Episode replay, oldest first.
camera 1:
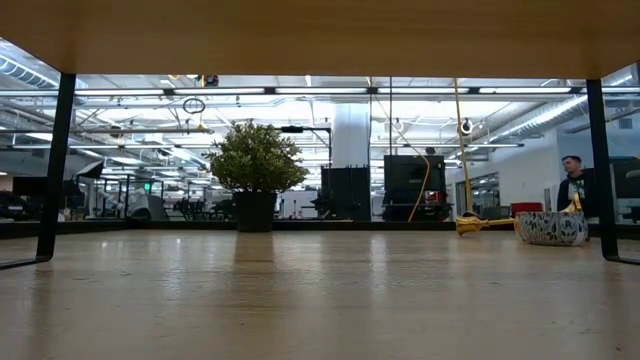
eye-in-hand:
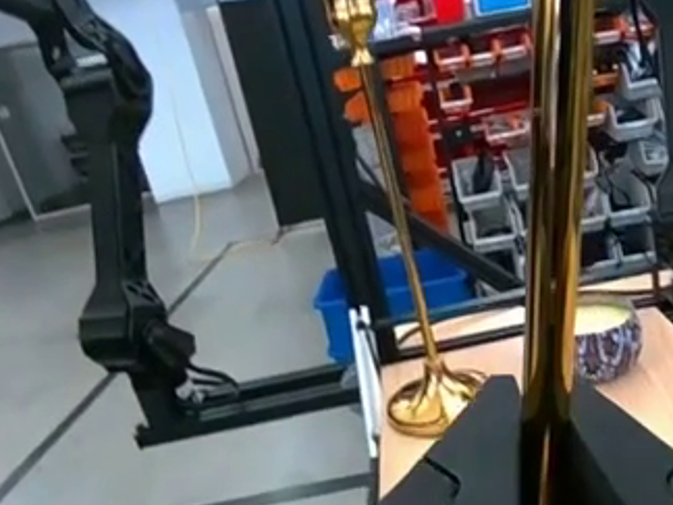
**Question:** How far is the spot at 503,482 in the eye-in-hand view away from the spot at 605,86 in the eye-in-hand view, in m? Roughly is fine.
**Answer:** 2.3 m

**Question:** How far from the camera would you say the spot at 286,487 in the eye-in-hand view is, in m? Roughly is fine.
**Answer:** 2.1 m

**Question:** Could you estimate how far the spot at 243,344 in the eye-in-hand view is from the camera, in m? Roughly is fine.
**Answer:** 3.2 m

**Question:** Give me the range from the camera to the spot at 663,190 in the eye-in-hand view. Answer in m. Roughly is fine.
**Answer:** 0.7 m

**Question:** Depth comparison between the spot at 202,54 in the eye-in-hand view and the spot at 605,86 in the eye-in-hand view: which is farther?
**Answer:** the spot at 202,54 in the eye-in-hand view

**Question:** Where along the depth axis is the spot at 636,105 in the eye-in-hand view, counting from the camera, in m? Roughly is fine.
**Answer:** 2.1 m

